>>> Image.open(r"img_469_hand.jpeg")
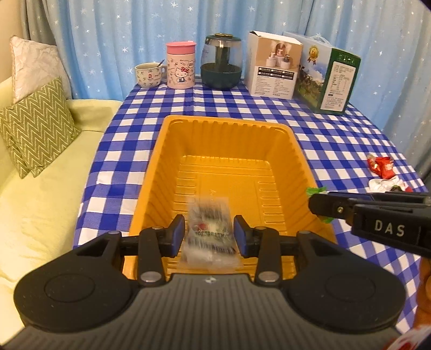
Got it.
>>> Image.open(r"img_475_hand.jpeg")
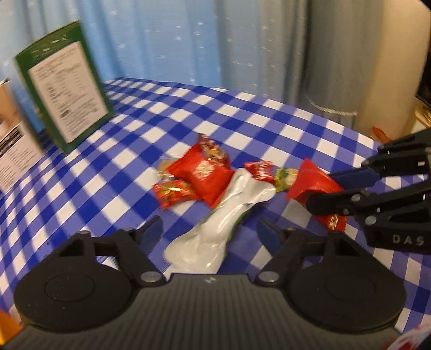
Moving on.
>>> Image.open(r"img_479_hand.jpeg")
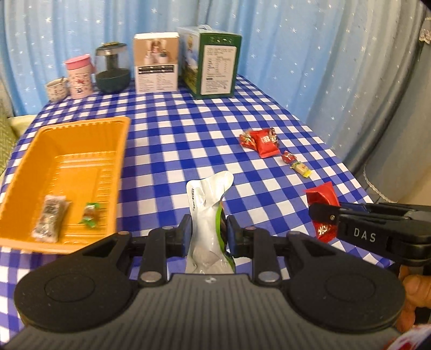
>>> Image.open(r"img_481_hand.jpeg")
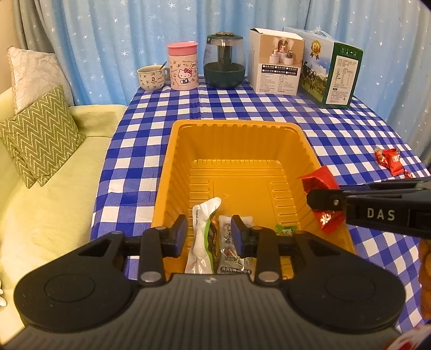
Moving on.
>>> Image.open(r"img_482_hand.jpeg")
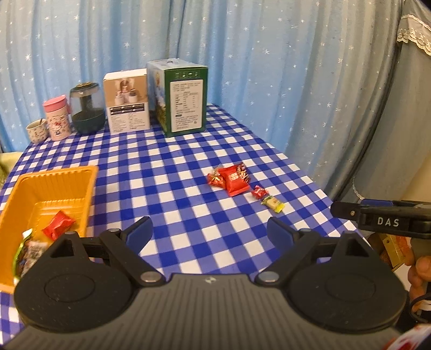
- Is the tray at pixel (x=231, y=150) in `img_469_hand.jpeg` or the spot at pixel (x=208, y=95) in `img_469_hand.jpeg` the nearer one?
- The tray at pixel (x=231, y=150) in `img_469_hand.jpeg` sits closer.
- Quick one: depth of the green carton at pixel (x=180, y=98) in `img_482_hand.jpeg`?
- Its depth is about 533mm.
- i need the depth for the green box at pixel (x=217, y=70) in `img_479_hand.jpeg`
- It's roughly 527mm from the lens.
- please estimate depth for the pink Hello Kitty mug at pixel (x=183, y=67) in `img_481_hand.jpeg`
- About 521mm.
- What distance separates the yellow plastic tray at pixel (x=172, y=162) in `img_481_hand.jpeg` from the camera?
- Depth: 257mm.
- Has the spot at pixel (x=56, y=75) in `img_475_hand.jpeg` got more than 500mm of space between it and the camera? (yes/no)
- No
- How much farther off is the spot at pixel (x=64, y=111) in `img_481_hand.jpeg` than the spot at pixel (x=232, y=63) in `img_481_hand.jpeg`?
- About 269mm.
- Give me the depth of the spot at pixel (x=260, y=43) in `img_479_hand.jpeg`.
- Roughly 756mm from the viewpoint.
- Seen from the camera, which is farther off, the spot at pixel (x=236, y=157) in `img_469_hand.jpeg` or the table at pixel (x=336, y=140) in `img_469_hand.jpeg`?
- The table at pixel (x=336, y=140) in `img_469_hand.jpeg`, by depth.
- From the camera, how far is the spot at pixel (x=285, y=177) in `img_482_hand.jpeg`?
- Close to 475mm.
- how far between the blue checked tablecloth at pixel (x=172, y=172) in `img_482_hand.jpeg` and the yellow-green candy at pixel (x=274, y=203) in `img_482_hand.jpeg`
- Looks like 236mm.
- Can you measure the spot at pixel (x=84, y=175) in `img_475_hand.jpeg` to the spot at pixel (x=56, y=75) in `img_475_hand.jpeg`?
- About 171mm, straight-line.
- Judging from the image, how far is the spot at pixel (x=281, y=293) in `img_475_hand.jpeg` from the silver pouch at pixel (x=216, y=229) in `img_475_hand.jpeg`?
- About 113mm, straight-line.
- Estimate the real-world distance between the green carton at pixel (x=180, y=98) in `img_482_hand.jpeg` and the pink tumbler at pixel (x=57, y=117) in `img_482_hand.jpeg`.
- That's roughly 434mm.
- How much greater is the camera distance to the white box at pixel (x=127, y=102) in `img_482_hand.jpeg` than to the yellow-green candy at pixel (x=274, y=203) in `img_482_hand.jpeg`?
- Something like 164mm.
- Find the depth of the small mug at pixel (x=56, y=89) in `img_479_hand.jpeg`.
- That's 497mm.
